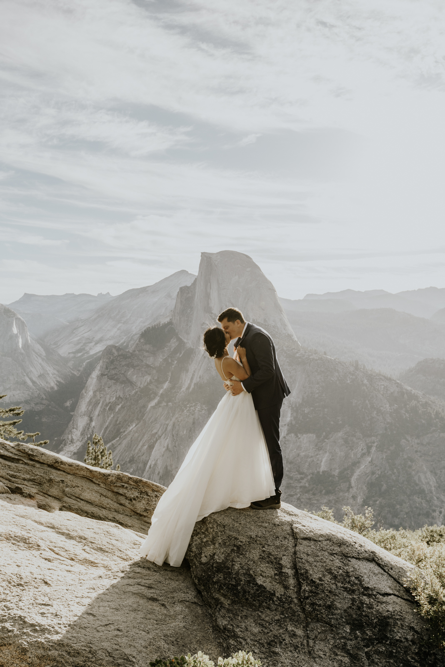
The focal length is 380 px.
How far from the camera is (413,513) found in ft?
254

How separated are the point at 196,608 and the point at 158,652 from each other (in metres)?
1.19

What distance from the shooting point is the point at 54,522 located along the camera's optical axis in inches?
312

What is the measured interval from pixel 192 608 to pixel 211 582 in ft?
1.51

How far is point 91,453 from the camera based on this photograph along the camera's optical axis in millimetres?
29938

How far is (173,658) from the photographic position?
410 centimetres

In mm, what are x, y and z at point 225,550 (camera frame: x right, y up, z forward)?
(46, -3669, 6418)

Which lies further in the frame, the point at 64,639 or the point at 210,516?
the point at 210,516

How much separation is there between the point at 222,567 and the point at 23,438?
2367cm

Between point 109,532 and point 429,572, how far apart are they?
620cm

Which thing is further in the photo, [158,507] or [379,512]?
[379,512]

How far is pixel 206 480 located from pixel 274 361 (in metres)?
2.51

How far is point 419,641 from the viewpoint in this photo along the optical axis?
18.0 ft

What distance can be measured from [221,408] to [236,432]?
520 millimetres

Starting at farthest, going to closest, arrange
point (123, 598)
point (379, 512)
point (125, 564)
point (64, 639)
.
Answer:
point (379, 512) → point (125, 564) → point (123, 598) → point (64, 639)

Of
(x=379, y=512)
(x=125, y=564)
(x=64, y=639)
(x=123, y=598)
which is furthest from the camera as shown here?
(x=379, y=512)

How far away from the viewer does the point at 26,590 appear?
17.4 ft

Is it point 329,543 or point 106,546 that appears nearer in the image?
point 329,543

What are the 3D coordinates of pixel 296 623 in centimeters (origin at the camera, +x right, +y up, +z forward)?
(111, -434, 567)

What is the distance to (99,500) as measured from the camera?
32.2 ft

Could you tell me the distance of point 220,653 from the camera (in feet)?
17.3

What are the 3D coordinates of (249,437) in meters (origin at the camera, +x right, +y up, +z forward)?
(0.50, -1.93, 7.02)

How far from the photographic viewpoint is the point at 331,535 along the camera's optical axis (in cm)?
666
